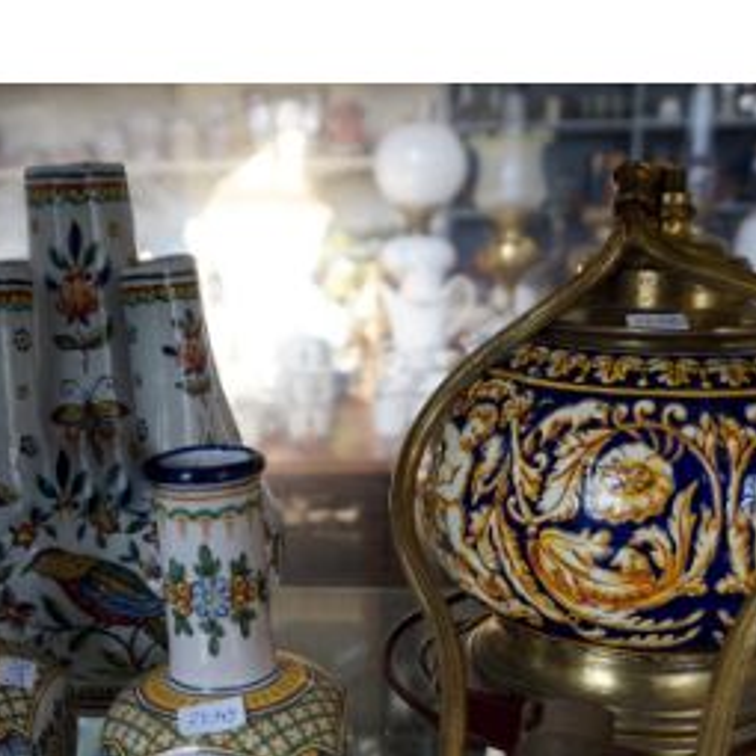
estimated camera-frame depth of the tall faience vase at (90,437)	70.7 cm
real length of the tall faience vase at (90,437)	22.0 cm
